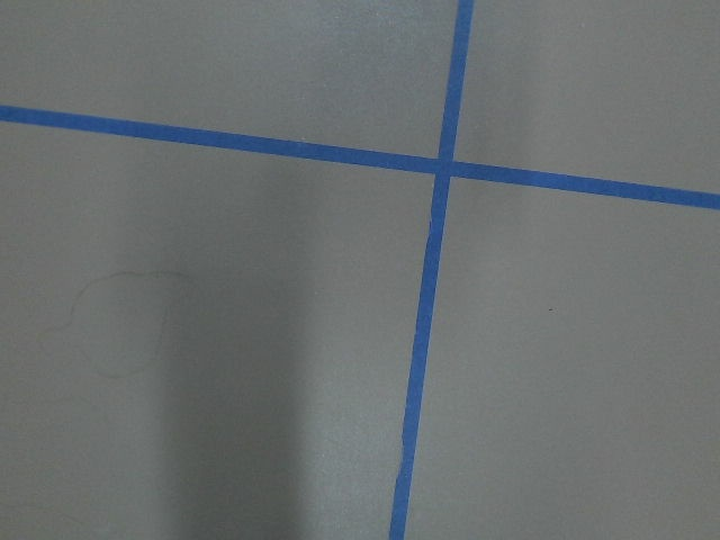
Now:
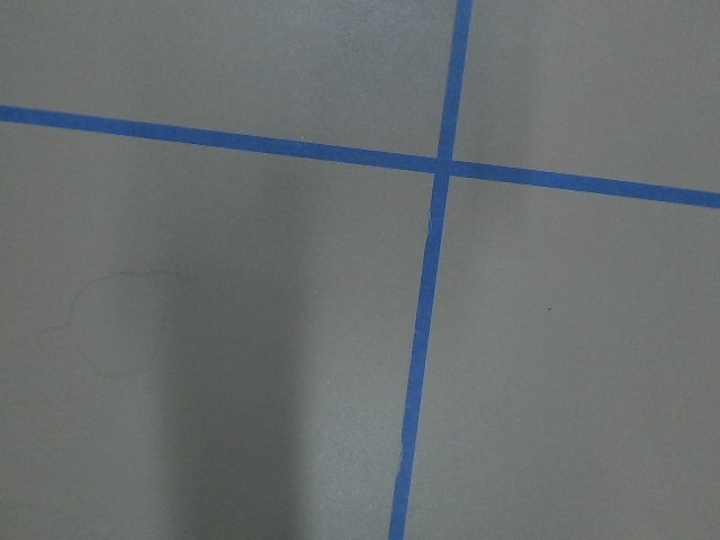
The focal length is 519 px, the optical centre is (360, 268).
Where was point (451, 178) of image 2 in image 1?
[452, 179]
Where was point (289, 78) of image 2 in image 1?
[290, 78]
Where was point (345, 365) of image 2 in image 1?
[346, 365]
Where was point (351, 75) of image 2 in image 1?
[352, 76]
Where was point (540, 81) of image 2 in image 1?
[541, 82]
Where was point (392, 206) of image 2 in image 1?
[392, 207]
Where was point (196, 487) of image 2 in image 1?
[196, 488]
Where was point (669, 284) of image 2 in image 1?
[670, 285]
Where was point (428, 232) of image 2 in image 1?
[428, 233]
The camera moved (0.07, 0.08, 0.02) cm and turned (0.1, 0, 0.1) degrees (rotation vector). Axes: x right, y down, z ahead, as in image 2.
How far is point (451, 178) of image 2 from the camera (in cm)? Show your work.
Match in image 1: (452, 179)
Lens distortion: small
With the camera's turn undone = (452, 179) rotated by (-0.1, 0, -0.1) degrees = (452, 180)
Shift in y = 180 − 178 = 2 px, too small to triangulate
Depth by eye ≈ 34.7 cm
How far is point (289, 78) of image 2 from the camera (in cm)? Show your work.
Match in image 1: (290, 78)
Lens distortion: small
With the camera's turn undone = (290, 78) rotated by (-0.1, 0, -0.1) degrees = (290, 79)
Shift in x = 290 − 289 = 1 px, too small to triangulate
Depth by eye ≈ 34.1 cm
